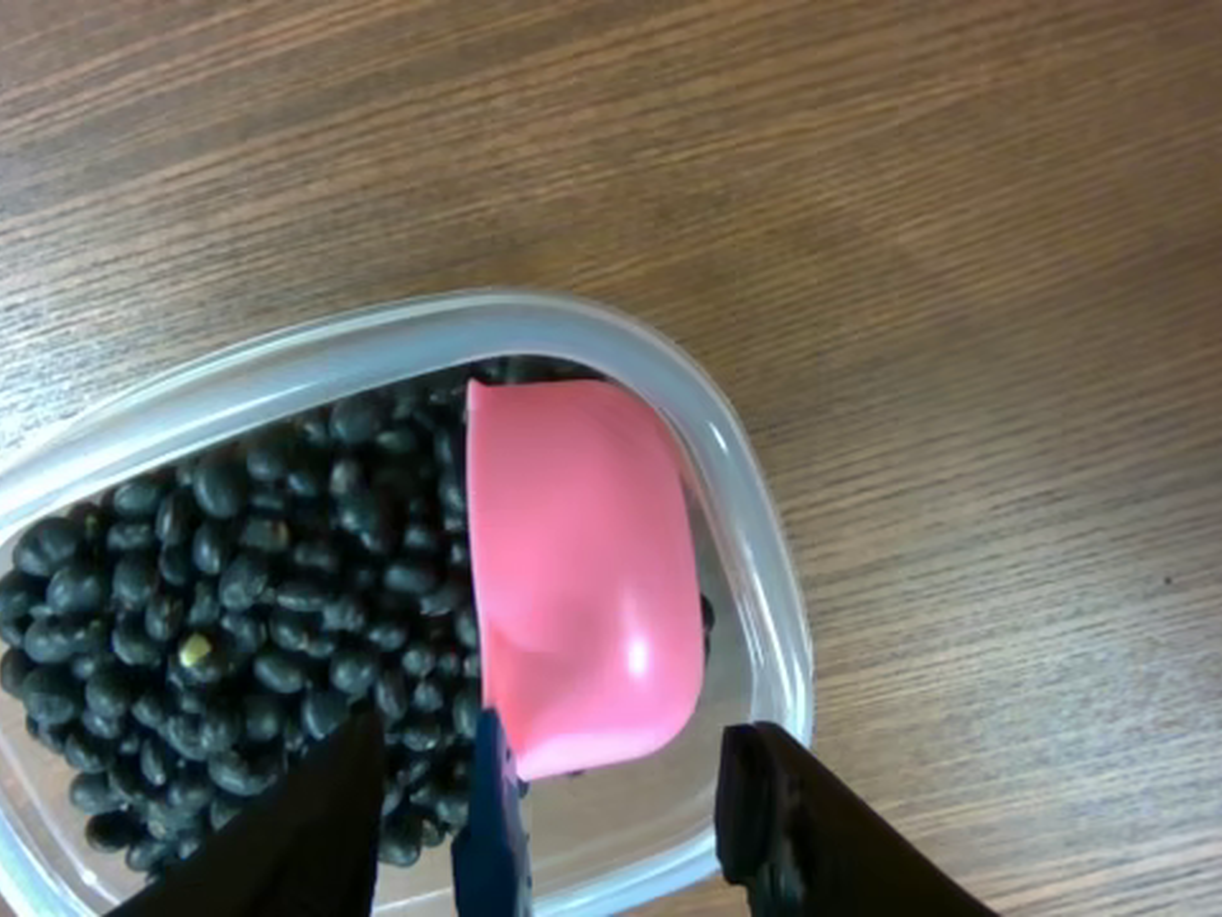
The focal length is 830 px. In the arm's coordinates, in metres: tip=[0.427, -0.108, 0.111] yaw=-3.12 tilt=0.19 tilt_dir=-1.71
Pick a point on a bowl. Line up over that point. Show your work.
Bowl: pixel (619, 818)
Where the gripper would land: (556, 604)
Gap right in the picture ~ 0.013 m
Gap up in the picture ~ -0.051 m
Picture right, in the arm's axes = (cos(yaw), sin(yaw)) = (cos(-3.12), sin(-3.12)) = (-1.000, -0.022)
Picture up, in the arm's axes = (-sin(yaw), cos(yaw)) = (0.022, -1.000)
Move = gap right * picture right + gap up * picture up = 0.013 * (-1.000, -0.022) + (-0.051) * (0.022, -1.000) = (-0.014, 0.051) m
Target = tip + move = (0.427, -0.108) + (-0.014, 0.051) = (0.413, -0.057) m
Length of the move = sqrt((-0.014)**2 + 0.051**2) = 0.053 m
Lined up already (within 0.02 m)? 0.053 >= 0.02, so no
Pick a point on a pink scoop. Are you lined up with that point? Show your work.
Pink scoop: pixel (581, 531)
Where the gripper would land: (556, 604)
Gap right in the picture ~ 0.004 m
Gap up in the picture ~ 0.012 m
Picture right, in the arm's axes = (cos(yaw), sin(yaw)) = (cos(-3.12), sin(-3.12)) = (-1.000, -0.022)
Picture up, in the arm's axes = (-sin(yaw), cos(yaw)) = (0.022, -1.000)
Move = gap right * picture right + gap up * picture up = 0.004 * (-1.000, -0.022) + 0.012 * (0.022, -1.000) = (-0.004, -0.012) m
Target = tip + move = (0.427, -0.108) + (-0.004, -0.012) = (0.423, -0.120) m
Length of the move = sqrt((-0.004)**2 + (-0.012)**2) = 0.013 m
Lined up (within 0.02 m)? 0.013 < 0.02, so yes
